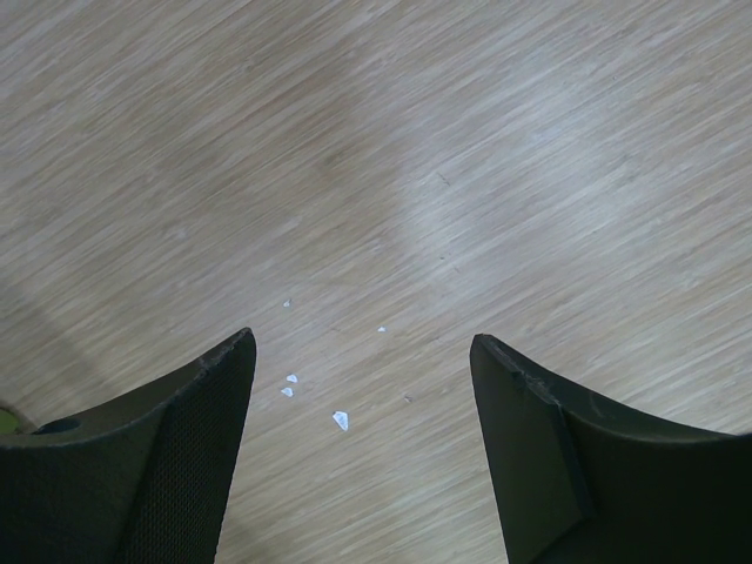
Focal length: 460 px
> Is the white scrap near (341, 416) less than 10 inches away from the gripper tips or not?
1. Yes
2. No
1
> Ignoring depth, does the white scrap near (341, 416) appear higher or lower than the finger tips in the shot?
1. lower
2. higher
1
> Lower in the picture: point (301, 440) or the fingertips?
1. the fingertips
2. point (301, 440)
2
